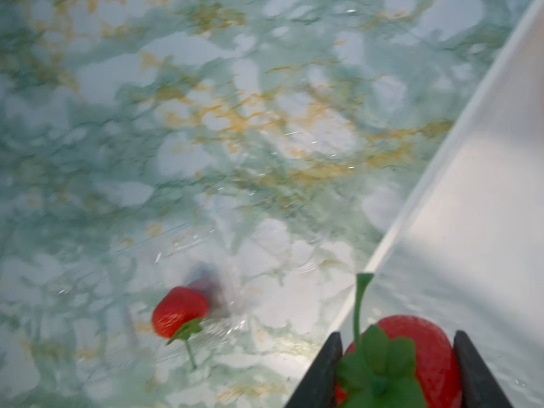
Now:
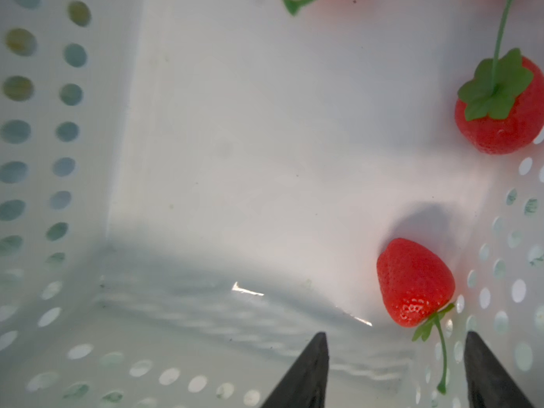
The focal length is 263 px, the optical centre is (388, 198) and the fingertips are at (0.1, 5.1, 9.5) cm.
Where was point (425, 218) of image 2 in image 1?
out of view
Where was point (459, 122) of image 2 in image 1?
out of view
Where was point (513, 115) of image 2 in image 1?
out of view
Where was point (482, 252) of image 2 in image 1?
out of view
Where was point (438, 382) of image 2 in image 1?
out of view
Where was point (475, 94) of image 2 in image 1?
out of view
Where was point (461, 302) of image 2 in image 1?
out of view
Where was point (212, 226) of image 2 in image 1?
[463, 256]
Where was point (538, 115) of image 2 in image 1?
out of view
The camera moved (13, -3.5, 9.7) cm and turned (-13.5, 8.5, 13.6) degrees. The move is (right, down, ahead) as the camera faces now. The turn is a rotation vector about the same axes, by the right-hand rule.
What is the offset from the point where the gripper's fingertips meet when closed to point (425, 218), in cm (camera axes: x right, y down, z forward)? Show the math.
Same point in image 1: out of view, so can't triangulate
Depth by eye ≈ 14.9 cm
Right of the camera = (x - centre x) * depth / focal length = (425 - 388) * 14.9 / 263 = 2.1 cm
Down from the camera = (y - centre y) * depth / focal length = (218 - 198) * 14.9 / 263 = 1.1 cm
Offset = (right, down, depth) - fingertips = (2.1, 1.1, 14.9) - (0.1, 5.1, 9.5) = (2.0, -4.0, 5.4) cm
Is that point where the fingertips would close? no
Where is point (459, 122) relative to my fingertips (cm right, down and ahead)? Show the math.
Same point in image 1: out of view, so can't triangulate
Depth by eye ≈ 11.8 cm
Right of the camera ≈ 3.2 cm
Down from the camera ≈ -3.2 cm
Offset = (right, down, depth) - fingertips = (3.2, -3.2, 11.8) - (0.1, 5.1, 9.5) = (3.1, -8.3, 2.3) cm
Is that point where the fingertips would close? no
